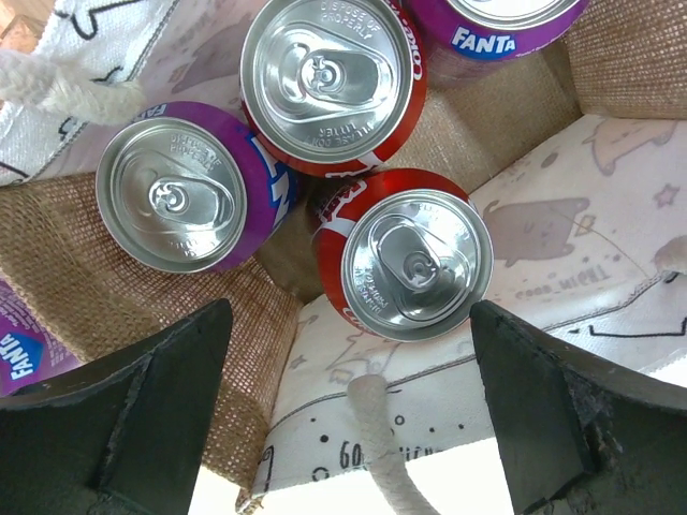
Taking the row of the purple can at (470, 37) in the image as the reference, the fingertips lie below it.
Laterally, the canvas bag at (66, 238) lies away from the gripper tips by 4 inches to the left.
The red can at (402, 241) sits 5 inches from the camera.
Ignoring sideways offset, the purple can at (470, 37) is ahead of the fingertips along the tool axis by 2 inches.
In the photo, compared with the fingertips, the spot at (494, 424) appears lower.
